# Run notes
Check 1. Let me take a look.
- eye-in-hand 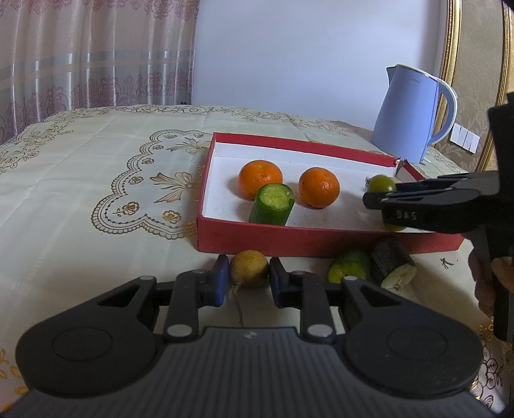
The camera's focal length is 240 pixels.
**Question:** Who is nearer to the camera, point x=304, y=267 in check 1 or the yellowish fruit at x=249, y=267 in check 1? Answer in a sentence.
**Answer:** The closer one is the yellowish fruit at x=249, y=267 in check 1.

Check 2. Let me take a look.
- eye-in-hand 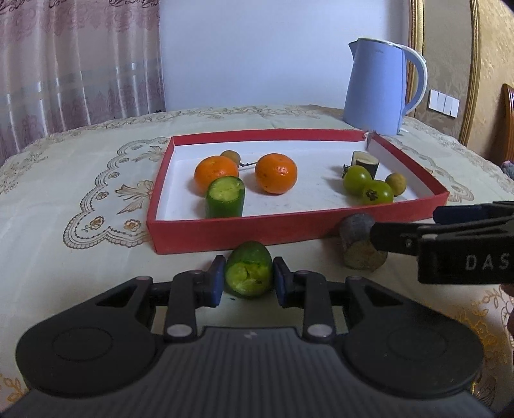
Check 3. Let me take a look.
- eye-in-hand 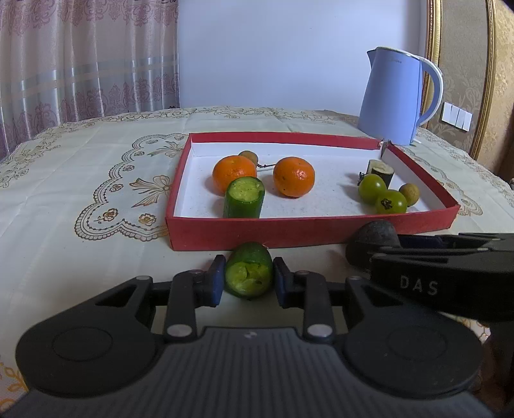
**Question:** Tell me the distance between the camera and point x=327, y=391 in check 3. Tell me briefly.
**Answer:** About 3.8 cm from the camera.

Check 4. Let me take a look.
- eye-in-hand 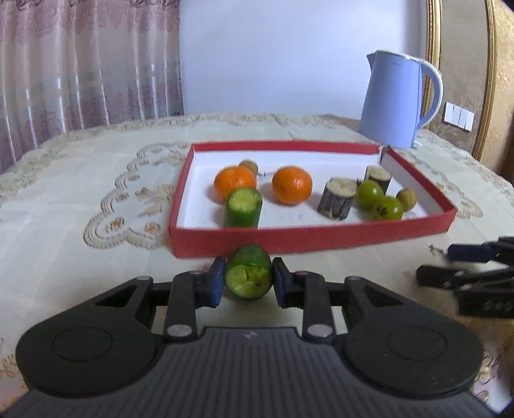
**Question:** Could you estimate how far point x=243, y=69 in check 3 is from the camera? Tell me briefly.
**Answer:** About 107.9 cm.

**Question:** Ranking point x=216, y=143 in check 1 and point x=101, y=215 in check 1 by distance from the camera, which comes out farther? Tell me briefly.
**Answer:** Point x=216, y=143 in check 1.

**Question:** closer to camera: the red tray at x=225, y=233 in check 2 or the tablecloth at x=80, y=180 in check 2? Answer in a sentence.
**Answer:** I'd say the red tray.

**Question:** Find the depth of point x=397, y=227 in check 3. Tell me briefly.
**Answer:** Looks like 19.3 cm.

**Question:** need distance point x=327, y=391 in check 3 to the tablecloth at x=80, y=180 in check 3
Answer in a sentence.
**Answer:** I get 34.5 cm.

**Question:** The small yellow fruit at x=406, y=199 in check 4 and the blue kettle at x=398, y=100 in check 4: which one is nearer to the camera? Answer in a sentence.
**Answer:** That would be the small yellow fruit.

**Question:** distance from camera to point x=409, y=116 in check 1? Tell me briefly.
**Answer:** 45.0 cm from the camera.

